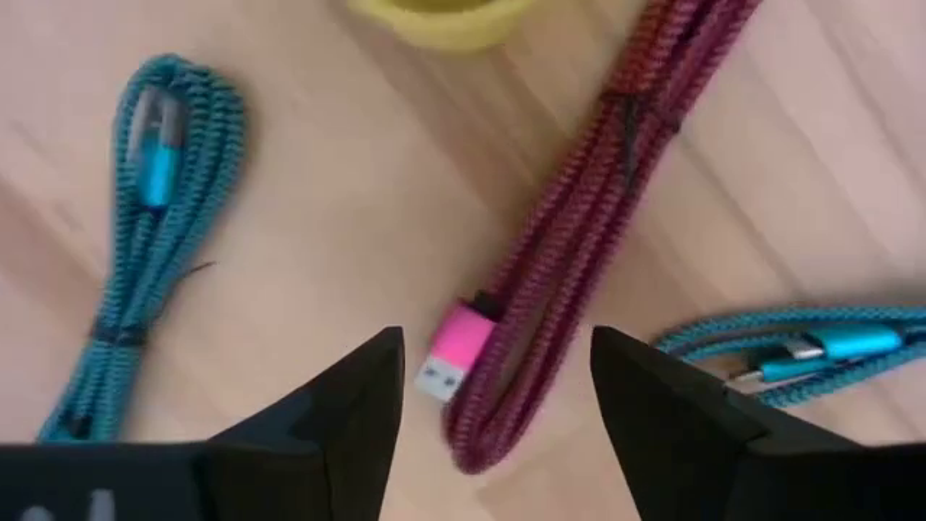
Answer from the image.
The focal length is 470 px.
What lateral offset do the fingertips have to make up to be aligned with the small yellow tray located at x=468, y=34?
Left by 8 millimetres.

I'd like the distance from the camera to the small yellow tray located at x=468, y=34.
Approximately 112 millimetres.

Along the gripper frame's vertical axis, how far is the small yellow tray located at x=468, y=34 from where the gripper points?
Up by 68 millimetres.

